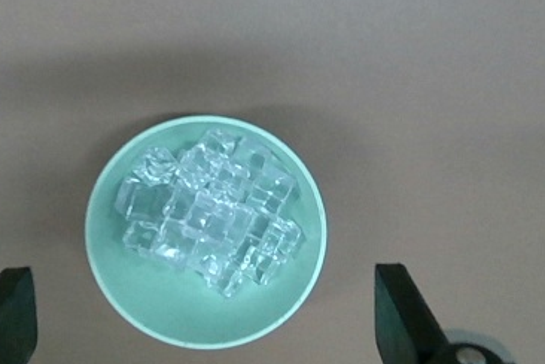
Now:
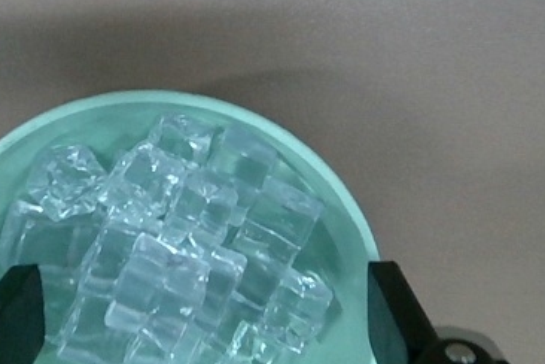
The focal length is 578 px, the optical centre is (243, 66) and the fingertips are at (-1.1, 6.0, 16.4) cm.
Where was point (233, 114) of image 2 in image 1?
[247, 127]
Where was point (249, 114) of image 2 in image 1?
[257, 128]
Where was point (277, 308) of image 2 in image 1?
[270, 238]
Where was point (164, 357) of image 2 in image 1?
[211, 256]
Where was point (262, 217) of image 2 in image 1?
[263, 185]
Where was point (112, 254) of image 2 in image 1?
[181, 204]
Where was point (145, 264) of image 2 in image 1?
[199, 209]
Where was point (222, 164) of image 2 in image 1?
[241, 156]
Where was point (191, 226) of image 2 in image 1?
[225, 188]
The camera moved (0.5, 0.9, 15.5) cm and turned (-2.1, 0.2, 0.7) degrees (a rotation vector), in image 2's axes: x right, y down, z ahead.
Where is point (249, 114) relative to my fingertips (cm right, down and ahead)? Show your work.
Same point in image 1: (257, 128)
Lens distortion: small
Corrected for the turn = (257, 128) rotated by (2.1, -0.2, -0.7) degrees = (256, 106)
Shift in y = 106 - 114 = -8 px, too small to triangulate
Estimated depth: about 15.6 cm
Right of the camera = (x - centre x) * depth / focal length = (249 - 243) * 15.6 / 578 = 0.2 cm
Down from the camera = (y - centre y) * depth / focal length = (114 - 66) * 15.6 / 578 = 1.3 cm
From the fingertips = (right, down, depth) - fingertips = (0.2, 1.3, 15.6) - (-1.1, 6.0, 16.4) = (1.3, -4.7, -0.8) cm
Between the fingers? no
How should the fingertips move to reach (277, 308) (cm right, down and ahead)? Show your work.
Same point in image 1: (270, 238)
Lens distortion: small
Corrected for the turn = (270, 238) rotated by (2.1, -0.2, -0.7) degrees = (270, 215)
Shift in y = 215 - 308 = -93 px
Pixels from centre = 215 - 66 = 149 px
Depth = (focal length * move down - pixels from centre * move ahead) / shift = (578 * 0.9 - 149 * 15.5) / (-93) = (520.2 - 2309.5) / (-93) = -1789.3 / (-93) = 19.2 cm
Right of the camera = (x - centre x) * depth / focal length = (277 - 243) * 19.2 / 578 = 1.1 cm
Down from the camera = (y - centre y) * depth / focal length = (308 - 66) * 19.2 / 578 = 8.0 cm
From the fingertips = (right, down, depth) - fingertips = (1.1, 8.0, 19.2) - (-1.1, 6.0, 16.4) = (2.2, 2.0, 2.8) cm
Between the fingers? no
